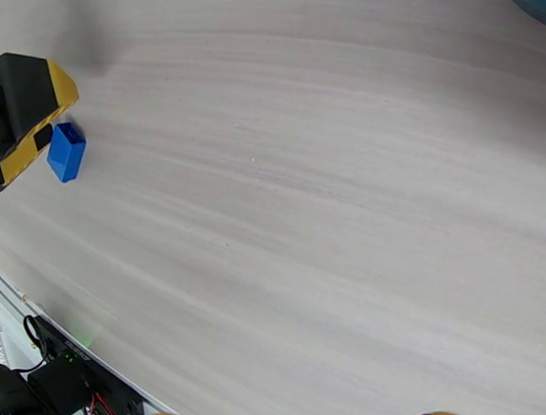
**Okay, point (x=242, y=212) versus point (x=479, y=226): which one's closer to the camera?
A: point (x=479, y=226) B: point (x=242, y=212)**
A

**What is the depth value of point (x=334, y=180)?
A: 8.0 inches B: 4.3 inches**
A

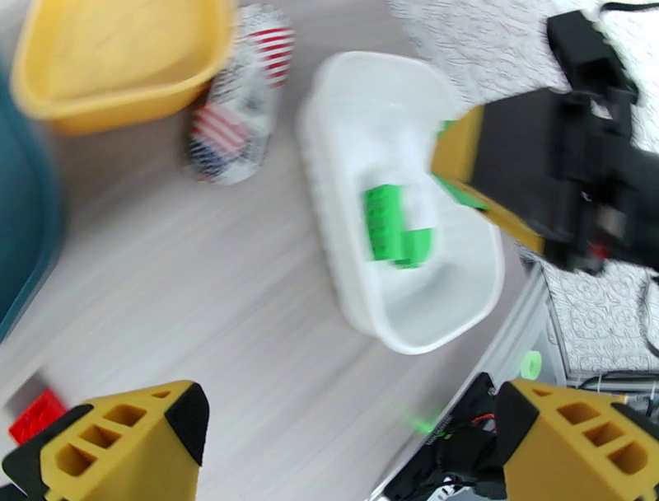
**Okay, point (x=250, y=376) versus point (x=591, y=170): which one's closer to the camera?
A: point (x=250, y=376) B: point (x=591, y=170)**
B

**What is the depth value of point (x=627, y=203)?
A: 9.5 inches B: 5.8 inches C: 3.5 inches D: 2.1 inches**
C

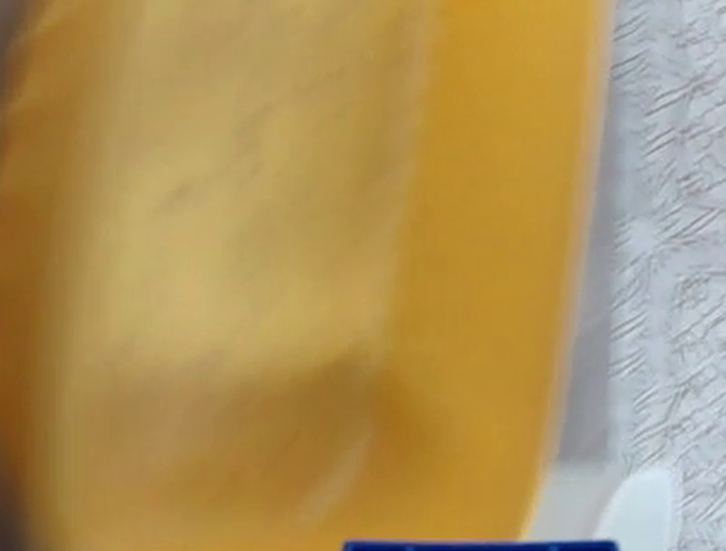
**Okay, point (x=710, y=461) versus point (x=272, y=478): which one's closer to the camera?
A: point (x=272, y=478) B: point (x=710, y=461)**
A

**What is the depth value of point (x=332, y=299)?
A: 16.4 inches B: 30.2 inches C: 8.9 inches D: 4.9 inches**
C

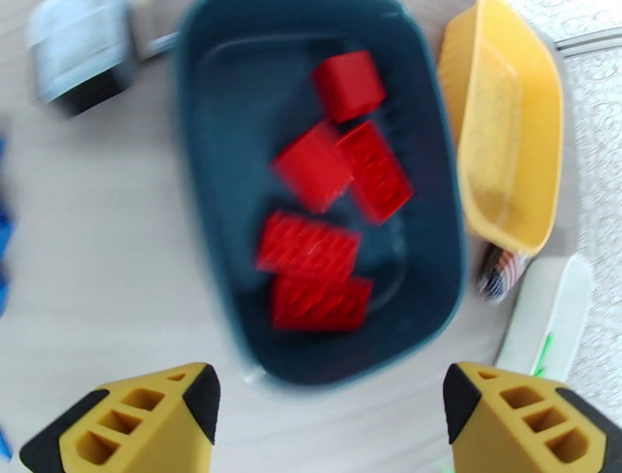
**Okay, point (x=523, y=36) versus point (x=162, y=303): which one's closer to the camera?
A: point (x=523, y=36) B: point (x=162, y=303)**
B

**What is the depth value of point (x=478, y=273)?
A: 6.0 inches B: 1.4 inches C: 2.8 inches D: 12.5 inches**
D

